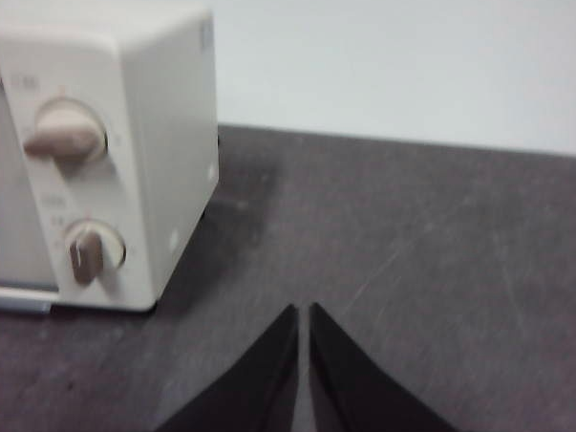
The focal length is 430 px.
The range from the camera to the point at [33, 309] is 30.9cm.
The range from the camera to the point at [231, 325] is 33.1cm.
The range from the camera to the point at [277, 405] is 8.2cm.
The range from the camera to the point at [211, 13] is 37.3cm.
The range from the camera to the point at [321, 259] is 41.1cm.
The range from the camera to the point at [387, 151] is 66.5cm.
